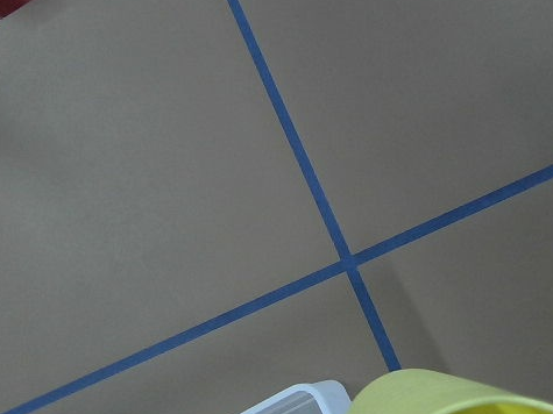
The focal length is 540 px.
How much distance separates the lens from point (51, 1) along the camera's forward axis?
58.7 cm

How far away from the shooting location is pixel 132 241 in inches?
20.05

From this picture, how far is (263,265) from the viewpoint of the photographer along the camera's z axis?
46.6 centimetres

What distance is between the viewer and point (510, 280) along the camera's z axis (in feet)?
1.32

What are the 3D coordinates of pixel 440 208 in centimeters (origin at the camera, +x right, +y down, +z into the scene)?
(13.2, 0.1, 42.8)

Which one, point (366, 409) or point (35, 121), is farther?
point (35, 121)

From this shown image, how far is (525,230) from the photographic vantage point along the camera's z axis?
405 mm

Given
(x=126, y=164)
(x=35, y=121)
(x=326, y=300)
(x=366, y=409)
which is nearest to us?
(x=366, y=409)

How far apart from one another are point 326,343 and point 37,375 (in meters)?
0.28

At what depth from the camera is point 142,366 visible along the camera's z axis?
1.590 feet

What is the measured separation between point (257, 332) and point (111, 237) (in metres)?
0.17

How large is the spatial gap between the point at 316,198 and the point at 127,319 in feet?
0.67

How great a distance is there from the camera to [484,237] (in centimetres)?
41.3

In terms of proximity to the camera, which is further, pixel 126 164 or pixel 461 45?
pixel 126 164

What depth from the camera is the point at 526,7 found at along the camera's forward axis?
43.3 centimetres

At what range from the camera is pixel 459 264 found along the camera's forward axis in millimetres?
416

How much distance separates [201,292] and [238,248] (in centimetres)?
5.1

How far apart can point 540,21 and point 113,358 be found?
0.47m

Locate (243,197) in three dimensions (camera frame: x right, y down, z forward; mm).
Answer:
(-29, -9, 482)

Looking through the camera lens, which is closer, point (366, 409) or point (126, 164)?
point (366, 409)

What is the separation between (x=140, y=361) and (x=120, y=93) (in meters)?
0.26

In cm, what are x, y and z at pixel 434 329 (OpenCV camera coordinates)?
(12.3, 9.6, 41.3)

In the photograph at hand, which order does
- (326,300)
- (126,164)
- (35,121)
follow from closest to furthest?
(326,300), (126,164), (35,121)
